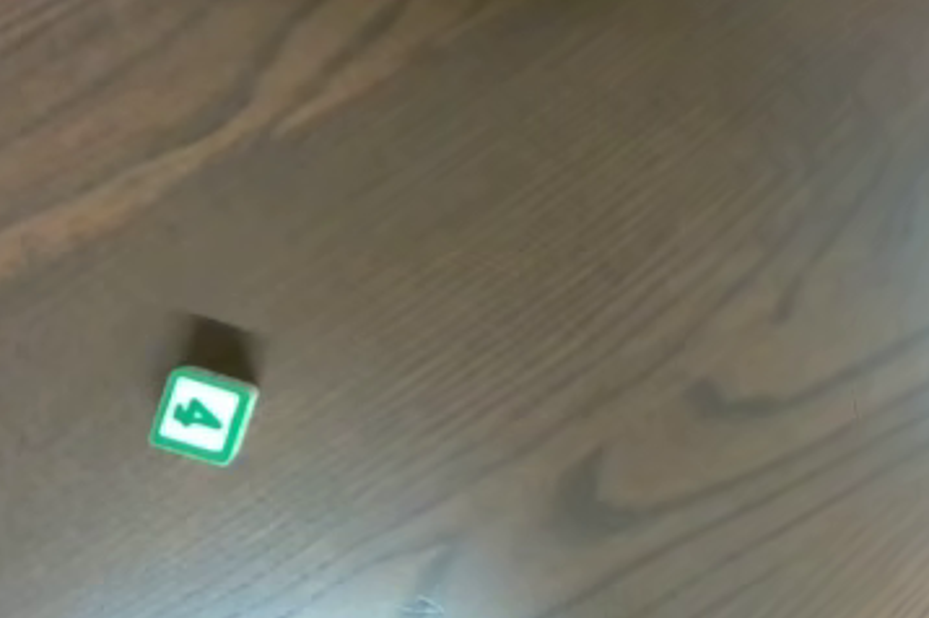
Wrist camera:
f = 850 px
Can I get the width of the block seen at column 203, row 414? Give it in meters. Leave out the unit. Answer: 0.030
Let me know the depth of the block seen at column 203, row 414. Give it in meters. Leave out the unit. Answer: 0.307
